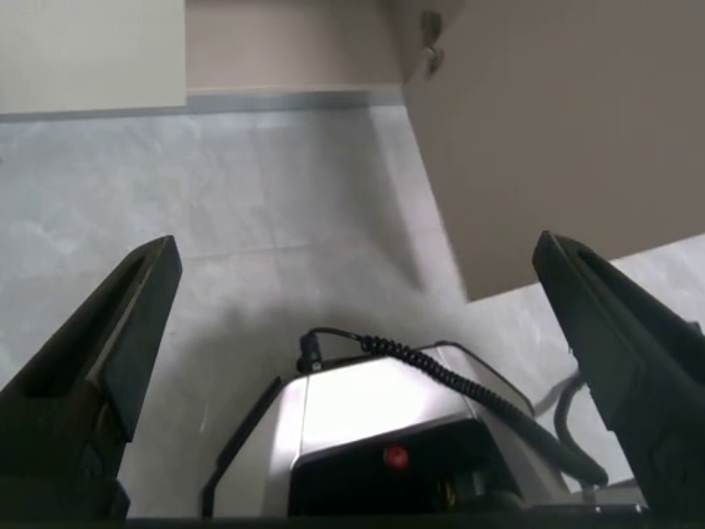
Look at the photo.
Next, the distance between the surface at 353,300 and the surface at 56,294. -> 0.470 m.
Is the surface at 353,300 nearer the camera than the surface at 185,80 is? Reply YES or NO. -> NO.
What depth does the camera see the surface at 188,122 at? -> 0.816 m.
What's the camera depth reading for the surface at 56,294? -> 0.696 m.
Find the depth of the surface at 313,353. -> 0.619 m.
